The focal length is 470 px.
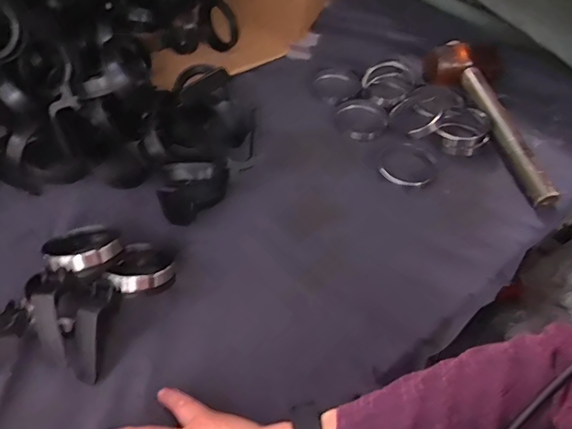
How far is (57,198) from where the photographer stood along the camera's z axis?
0.528 metres

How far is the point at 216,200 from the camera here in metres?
0.535

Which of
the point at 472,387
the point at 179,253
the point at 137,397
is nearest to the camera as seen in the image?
the point at 472,387

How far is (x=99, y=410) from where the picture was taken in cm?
39.9

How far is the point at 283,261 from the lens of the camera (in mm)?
494

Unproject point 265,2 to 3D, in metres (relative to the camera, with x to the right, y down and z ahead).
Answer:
(-0.031, -0.318, 0.711)

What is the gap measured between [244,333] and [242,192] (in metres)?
0.171

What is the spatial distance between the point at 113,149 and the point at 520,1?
58.4 centimetres

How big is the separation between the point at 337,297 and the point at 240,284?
0.321 ft

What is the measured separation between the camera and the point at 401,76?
0.679 meters

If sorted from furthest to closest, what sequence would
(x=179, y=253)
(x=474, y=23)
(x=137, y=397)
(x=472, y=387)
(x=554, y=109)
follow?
1. (x=474, y=23)
2. (x=554, y=109)
3. (x=179, y=253)
4. (x=137, y=397)
5. (x=472, y=387)

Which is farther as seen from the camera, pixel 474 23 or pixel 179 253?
pixel 474 23

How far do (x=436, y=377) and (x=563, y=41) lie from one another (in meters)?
0.566

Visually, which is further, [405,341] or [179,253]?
[179,253]

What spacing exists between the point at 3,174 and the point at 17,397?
0.262 meters

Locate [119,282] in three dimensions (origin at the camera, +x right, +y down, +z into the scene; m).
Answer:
(-0.149, 0.061, 0.429)

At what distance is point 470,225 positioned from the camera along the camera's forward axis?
556mm

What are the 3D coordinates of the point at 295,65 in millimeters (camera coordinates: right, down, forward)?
(15, -227, 725)

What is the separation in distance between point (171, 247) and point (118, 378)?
0.142m

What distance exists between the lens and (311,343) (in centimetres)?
43.5

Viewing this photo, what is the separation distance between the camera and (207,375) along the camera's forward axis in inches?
16.68

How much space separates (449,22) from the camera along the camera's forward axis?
903mm
